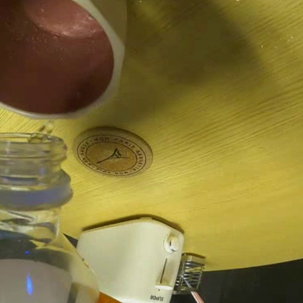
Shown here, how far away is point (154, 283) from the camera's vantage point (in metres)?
0.37

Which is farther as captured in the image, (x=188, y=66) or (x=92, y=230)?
(x=92, y=230)

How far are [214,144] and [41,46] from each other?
8.10 inches

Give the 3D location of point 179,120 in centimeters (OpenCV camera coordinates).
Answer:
(3.0, -3.5, 26.8)

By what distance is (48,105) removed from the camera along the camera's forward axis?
12.7cm

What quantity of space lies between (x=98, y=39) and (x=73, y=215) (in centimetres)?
41.6

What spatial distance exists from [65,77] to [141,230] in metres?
0.32

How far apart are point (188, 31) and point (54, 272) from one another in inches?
7.72

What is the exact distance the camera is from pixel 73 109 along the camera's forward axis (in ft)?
0.41

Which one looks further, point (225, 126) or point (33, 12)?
point (225, 126)

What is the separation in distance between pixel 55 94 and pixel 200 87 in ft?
0.46

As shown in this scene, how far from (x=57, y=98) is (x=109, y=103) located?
0.12 m

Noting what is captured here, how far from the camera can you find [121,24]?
108 millimetres

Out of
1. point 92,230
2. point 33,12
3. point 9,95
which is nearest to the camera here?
point 9,95

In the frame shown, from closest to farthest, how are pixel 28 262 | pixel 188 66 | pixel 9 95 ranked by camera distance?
pixel 28 262
pixel 9 95
pixel 188 66

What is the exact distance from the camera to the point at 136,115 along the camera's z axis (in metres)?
0.27

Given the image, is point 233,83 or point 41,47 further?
point 233,83

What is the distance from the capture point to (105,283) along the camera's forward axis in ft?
1.20

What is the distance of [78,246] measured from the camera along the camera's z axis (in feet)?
1.58

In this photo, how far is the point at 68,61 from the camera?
162mm

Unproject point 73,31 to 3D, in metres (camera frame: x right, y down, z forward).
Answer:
(-0.046, -0.102, 0.175)

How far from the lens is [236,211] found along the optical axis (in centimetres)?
42.0

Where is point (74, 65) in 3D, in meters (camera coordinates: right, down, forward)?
(-0.043, -0.063, 0.159)
